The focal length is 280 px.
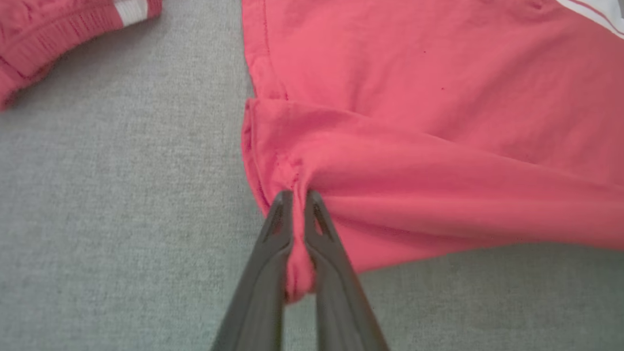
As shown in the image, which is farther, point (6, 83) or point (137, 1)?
point (137, 1)

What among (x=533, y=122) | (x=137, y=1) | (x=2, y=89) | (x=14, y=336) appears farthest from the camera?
(x=533, y=122)

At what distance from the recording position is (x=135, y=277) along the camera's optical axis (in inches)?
4.98

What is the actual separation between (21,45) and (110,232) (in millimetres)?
105

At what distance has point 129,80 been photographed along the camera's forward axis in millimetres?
161

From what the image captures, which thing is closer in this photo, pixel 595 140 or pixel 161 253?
pixel 161 253

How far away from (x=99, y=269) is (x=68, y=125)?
3.22 inches

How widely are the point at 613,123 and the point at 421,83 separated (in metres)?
0.155

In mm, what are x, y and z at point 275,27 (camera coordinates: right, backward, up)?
(-25, -195, 103)

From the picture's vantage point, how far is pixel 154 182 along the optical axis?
0.465ft

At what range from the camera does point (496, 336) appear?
0.156m

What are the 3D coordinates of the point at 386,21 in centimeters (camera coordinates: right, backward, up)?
(5.8, -21.9, 11.9)

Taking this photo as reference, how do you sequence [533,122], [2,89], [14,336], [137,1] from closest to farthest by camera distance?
[14,336]
[2,89]
[137,1]
[533,122]

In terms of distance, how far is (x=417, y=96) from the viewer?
0.188m

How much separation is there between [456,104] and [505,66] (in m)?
0.064

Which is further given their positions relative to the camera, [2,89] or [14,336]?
[2,89]

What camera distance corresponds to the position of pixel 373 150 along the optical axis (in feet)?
0.441

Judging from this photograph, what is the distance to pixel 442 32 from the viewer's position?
0.224m

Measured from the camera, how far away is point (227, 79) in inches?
6.79

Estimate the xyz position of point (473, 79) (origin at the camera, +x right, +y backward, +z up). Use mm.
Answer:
(113, -200, 67)

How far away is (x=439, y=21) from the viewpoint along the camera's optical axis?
229 millimetres

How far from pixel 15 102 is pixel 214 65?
11.4cm
